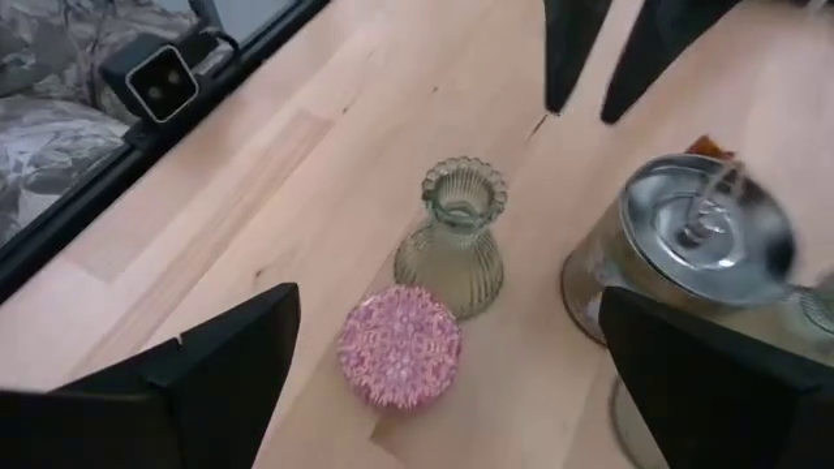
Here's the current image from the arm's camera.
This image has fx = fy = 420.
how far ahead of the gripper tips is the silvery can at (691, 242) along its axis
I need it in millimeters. 71mm.
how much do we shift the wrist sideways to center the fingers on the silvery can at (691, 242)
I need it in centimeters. Roughly 10.7cm to the right.
